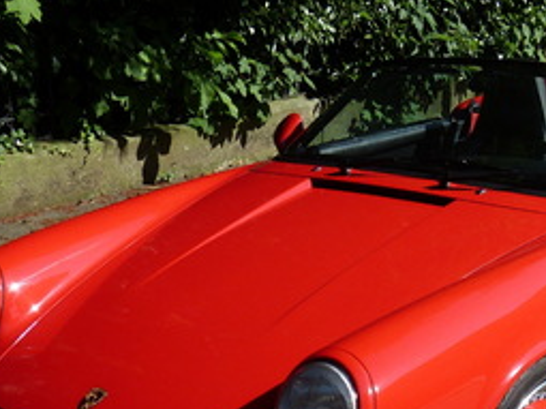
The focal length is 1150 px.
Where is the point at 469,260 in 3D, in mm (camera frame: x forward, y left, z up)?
(3160, -546, -153)

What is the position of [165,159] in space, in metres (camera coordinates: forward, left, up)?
(7.29, 0.66, 0.27)

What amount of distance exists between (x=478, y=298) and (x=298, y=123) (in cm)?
171

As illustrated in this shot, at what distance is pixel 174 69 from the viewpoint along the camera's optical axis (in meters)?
7.18

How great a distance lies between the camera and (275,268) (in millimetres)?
3324

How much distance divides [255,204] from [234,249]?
313mm

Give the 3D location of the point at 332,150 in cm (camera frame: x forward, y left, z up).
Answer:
(414, -22, 19)

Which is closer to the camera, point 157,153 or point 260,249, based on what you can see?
point 260,249

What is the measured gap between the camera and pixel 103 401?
2.93 m

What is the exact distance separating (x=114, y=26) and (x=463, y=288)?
4385mm

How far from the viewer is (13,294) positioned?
3399mm

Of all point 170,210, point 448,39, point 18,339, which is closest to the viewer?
point 18,339

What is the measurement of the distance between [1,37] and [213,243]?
3395mm

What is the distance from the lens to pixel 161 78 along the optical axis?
7.01m

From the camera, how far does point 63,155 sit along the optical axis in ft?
22.3

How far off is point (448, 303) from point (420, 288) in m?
0.23

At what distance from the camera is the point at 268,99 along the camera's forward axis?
308 inches

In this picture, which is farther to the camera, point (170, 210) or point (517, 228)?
point (170, 210)

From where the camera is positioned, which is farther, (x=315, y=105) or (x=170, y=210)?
(x=315, y=105)

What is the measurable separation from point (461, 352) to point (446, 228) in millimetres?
726

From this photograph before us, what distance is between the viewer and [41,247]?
3593 millimetres

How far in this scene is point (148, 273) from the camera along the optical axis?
3485mm

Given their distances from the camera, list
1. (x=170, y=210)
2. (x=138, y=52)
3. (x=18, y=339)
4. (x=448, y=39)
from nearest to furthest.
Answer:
(x=18, y=339)
(x=170, y=210)
(x=138, y=52)
(x=448, y=39)
